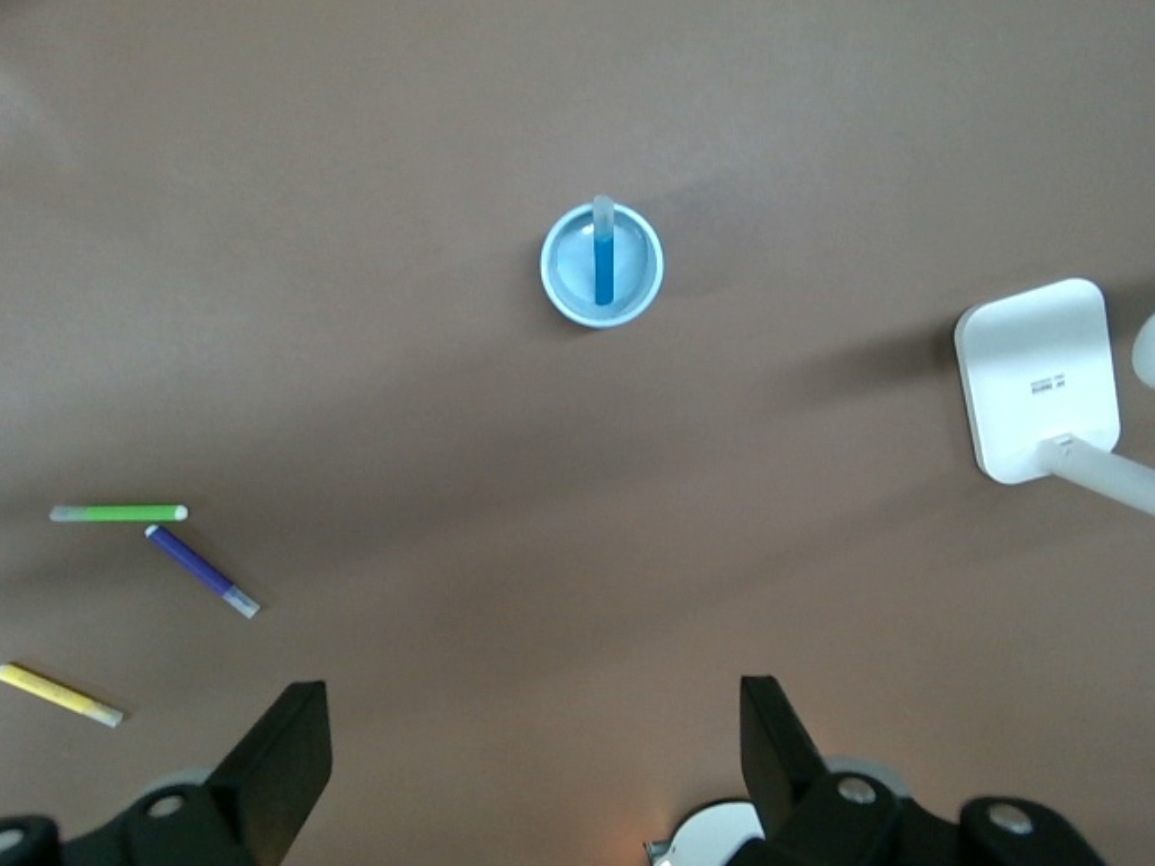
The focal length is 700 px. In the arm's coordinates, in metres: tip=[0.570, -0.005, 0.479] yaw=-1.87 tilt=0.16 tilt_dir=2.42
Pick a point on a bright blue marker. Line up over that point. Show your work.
Bright blue marker: pixel (603, 206)
Where the gripper would land: (599, 361)
Gap right in the image ~ 0.006 m
Gap up in the image ~ 0.127 m
Image right, in the arm's axes = (cos(yaw), sin(yaw)) = (cos(-1.87), sin(-1.87)) = (-0.295, -0.956)
Image up, in the arm's axes = (-sin(yaw), cos(yaw)) = (0.956, -0.295)
Move = gap right * image right + gap up * image up = 0.006 * (-0.295, -0.956) + 0.127 * (0.956, -0.295) = (0.120, -0.043) m
New position = tip + move = (0.570, -0.005) + (0.120, -0.043) = (0.690, -0.048) m
Length of the move = sqrt(0.120**2 + (-0.043)**2) = 0.127 m
Lined up before moving (within 0.02 m)? 0.127 >= 0.02, so no
